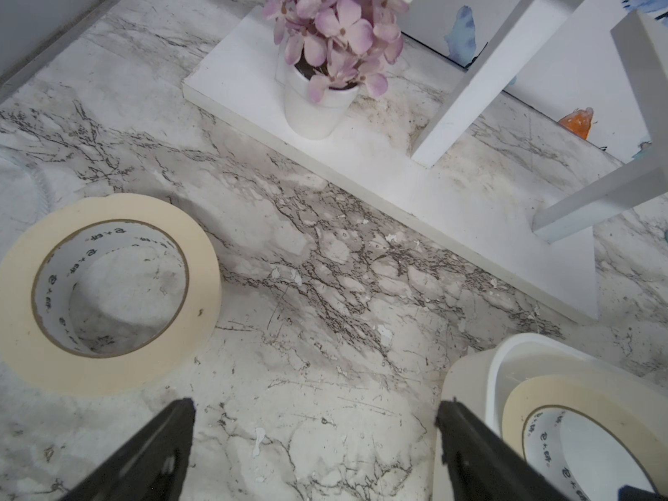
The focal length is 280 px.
measured depth of pixel (413, 299): 0.26 m
further back: pixel (338, 289) or pixel (127, 323): Pixel (338, 289)
nearest pick (pixel (13, 379), pixel (532, 48)): Pixel (13, 379)
